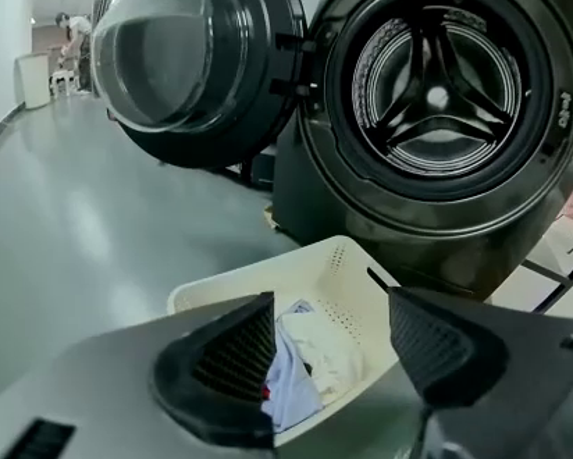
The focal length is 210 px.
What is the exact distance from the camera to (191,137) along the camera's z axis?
0.393 meters

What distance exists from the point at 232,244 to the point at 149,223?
0.302 m

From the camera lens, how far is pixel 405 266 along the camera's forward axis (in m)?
0.425

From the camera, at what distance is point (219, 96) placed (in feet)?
1.010

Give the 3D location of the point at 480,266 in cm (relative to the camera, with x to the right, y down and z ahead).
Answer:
(37.2, 9.4, 31.4)

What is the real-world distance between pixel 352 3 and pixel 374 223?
1.388ft

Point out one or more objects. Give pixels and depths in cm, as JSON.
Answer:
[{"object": "basket", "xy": [340, 260], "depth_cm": 45.0}]

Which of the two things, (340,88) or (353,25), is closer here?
(353,25)

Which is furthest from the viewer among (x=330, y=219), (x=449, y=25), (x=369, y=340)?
(x=330, y=219)

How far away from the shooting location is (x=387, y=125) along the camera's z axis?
326 mm

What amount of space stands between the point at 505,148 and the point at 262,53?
428 millimetres

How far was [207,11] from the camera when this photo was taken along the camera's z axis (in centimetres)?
18.1

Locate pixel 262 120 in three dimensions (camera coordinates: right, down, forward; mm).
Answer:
(-52, -202, 361)

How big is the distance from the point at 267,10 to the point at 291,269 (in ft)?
1.508

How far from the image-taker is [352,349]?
380 mm

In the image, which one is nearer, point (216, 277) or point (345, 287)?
point (216, 277)

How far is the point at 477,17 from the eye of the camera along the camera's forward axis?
125 mm

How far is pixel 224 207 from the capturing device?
2.414 ft
